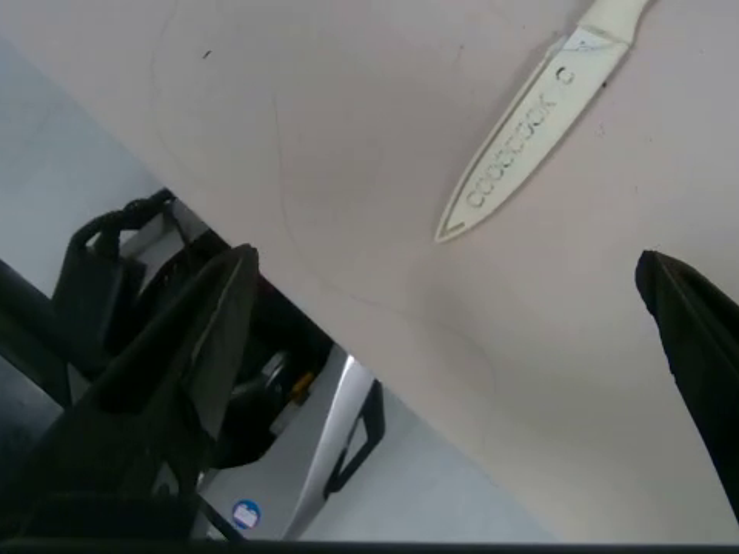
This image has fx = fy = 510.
### What depth does the camera see the point at (422,253) at?
Looking through the camera, the point at (422,253) is about 23.2 centimeters away.

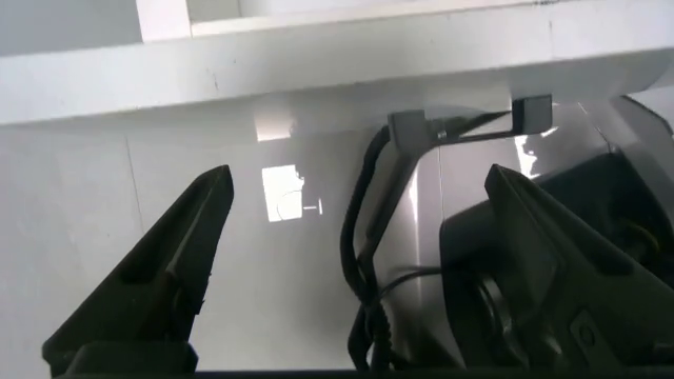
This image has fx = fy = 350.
### What depth does the camera see the point at (560,317) at?
Looking through the camera, the point at (560,317) is about 8.6 centimeters away.

